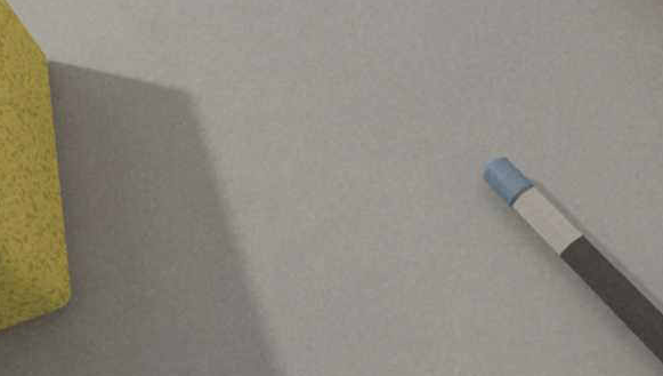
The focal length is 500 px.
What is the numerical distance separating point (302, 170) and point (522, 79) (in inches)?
2.78

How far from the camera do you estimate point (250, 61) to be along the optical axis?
15.8 centimetres

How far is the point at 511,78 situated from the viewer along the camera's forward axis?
0.475ft

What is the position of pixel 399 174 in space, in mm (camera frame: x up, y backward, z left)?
(4, -128, -18)

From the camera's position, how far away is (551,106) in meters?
0.14

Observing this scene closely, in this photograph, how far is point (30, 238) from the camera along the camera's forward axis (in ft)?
0.35

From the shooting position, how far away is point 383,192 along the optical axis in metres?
0.12

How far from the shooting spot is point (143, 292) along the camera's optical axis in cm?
11.5

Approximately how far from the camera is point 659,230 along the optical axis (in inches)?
4.36

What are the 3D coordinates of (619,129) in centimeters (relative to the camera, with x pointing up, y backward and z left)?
(1.6, -13.0, -7.9)

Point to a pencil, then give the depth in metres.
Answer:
(660, 335), 0.090 metres

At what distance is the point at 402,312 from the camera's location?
0.347ft
